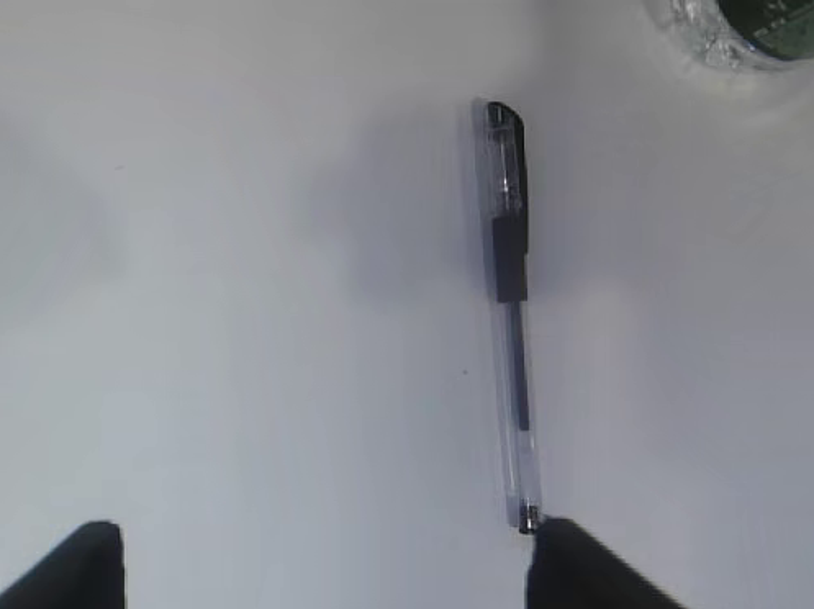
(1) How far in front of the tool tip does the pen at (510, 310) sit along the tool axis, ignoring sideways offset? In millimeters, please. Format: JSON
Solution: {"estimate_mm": 173}
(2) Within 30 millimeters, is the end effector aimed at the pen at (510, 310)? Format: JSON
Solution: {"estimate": false}
